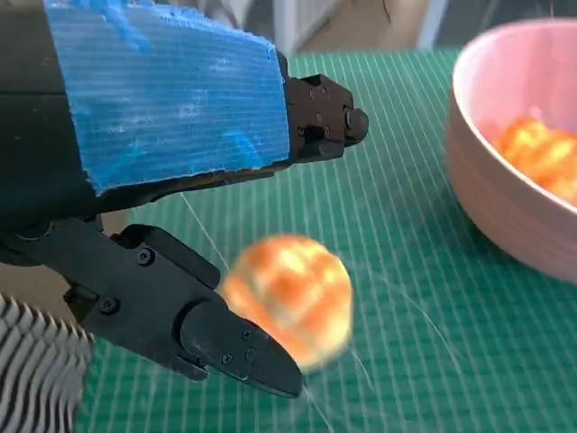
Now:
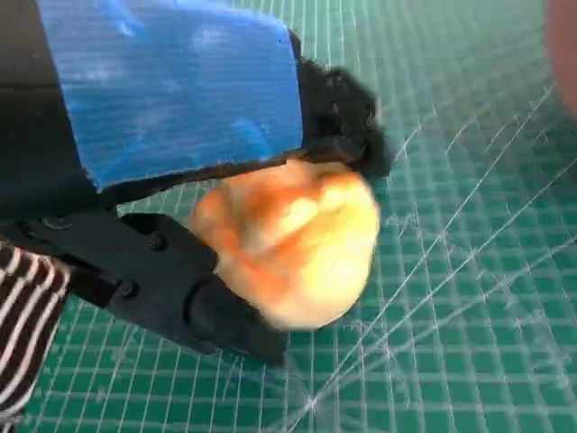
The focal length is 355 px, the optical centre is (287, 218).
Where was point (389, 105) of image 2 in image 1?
[344, 177]
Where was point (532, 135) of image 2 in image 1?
[437, 208]
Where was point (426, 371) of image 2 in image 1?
[379, 366]
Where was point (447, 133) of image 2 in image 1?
[384, 202]
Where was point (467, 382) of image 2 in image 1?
[403, 372]
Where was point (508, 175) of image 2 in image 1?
[423, 235]
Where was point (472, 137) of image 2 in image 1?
[401, 206]
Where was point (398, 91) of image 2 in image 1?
[349, 167]
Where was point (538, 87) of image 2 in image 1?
[440, 173]
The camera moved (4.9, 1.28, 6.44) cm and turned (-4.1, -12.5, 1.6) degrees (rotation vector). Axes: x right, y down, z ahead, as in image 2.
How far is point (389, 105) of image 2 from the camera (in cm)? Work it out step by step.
Match in image 1: (344, 177)
Lens distortion: small
With the camera's turn undone = (344, 177) rotated by (4.1, 12.5, -1.6) degrees = (427, 145)
Disparity in y = 145 - 105 = 40 px
Pixels from centre = 145 - 218 = -73 px
Depth = (focal length * move down - pixels from centre * move ahead) / disparity = (355 * 1.28 - (-73) * 6.44) / 40 = (454.4 - (-470.12)) / 40 = 924.52 / 40 = 23.1 cm
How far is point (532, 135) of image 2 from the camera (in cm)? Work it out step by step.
Match in image 1: (437, 208)
Lens distortion: small
With the camera's turn undone = (437, 208) rotated by (4.1, 12.5, -1.6) degrees = (540, 173)
Disparity in y = 173 - 135 = 38 px
Pixels from centre = 173 - 218 = -45 px
Depth = (focal length * move down - pixels from centre * move ahead) / disparity = (355 * 1.28 - (-45) * 6.44) / 38 = (454.4 - (-289.8)) / 38 = 744.2 / 38 = 19.6 cm
